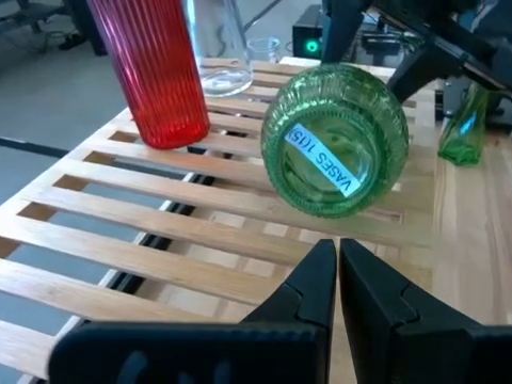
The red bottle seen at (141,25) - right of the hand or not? no
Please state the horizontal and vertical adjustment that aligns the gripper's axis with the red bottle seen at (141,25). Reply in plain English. To center the red bottle seen at (141,25) on the tool axis, the gripper moves 10.7 centimetres left and 8.0 centimetres up.
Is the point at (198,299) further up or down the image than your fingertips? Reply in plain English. In the image, the point at (198,299) appears further down.
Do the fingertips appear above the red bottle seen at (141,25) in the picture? No.
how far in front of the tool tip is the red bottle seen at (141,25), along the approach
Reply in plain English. The gripper's remaining advance to be level with the red bottle seen at (141,25) is 12.3 centimetres.
